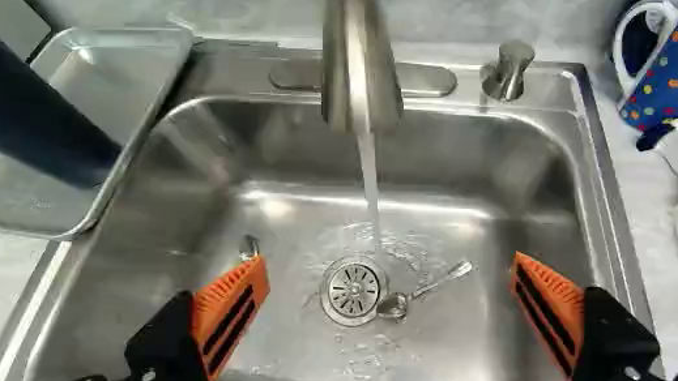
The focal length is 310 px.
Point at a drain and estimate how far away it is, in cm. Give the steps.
Pixel: (352, 291)
Edges: (338, 323), (365, 257)
Span in the image = sqrt((365 - 338)^2 + (323 - 257)^2) = 71 px
Actual span: about 11.2 cm
Depth = focal length * actual span / span in the image = 310 * 11.2 / 71 = 48.9 cm
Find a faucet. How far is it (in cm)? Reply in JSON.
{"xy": [352, 47], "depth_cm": 18.1}
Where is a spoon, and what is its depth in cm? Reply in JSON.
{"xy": [439, 283], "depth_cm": 51.1}
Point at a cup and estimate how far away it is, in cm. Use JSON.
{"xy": [29, 114], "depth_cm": 28.2}
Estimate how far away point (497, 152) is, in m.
0.458
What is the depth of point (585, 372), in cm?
11.4
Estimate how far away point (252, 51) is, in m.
0.472
